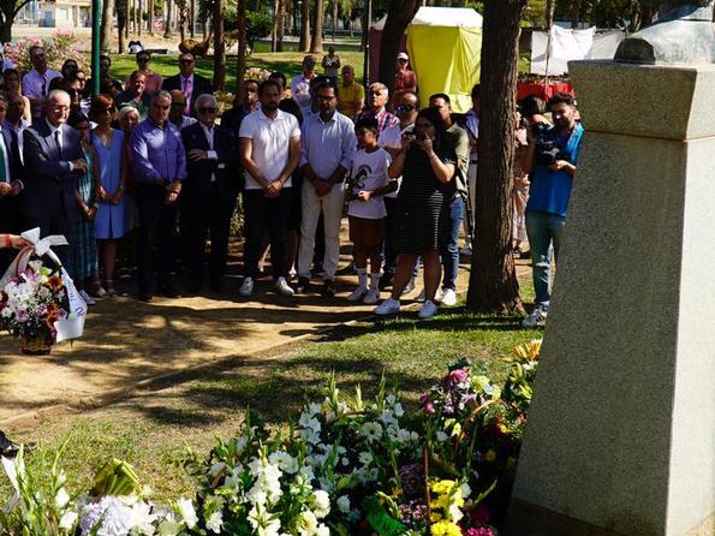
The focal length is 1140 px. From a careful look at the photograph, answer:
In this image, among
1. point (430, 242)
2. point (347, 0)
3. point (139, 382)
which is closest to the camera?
point (139, 382)

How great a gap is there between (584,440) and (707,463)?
0.59 metres

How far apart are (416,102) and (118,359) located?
4.09m

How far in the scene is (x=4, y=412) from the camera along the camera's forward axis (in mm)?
7745

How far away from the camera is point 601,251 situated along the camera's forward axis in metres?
5.14

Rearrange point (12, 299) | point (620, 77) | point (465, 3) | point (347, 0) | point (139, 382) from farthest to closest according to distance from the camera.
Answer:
point (347, 0)
point (465, 3)
point (139, 382)
point (12, 299)
point (620, 77)

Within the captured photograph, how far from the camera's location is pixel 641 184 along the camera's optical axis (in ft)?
16.5

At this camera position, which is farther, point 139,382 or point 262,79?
point 262,79

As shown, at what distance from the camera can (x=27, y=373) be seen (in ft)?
28.4

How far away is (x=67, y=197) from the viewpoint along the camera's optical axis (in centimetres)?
1032

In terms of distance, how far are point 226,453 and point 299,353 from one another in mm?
3934

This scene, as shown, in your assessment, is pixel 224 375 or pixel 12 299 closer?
pixel 12 299

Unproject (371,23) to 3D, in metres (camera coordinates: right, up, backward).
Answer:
(0.41, 7.18, -33.71)

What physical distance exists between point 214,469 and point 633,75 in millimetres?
2618

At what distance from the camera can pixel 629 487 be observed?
5.12 meters

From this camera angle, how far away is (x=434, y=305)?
10.6 metres

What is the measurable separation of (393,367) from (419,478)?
3.37 metres

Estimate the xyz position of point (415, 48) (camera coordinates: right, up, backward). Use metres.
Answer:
(1.33, 5.11, -26.83)

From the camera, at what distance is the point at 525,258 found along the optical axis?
13.5 meters

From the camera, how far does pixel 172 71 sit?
37.8 metres

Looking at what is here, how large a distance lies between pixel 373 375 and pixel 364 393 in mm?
406

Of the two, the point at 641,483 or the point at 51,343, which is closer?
the point at 641,483

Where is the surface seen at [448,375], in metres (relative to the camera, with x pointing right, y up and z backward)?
(0.49, -0.59, -6.28)
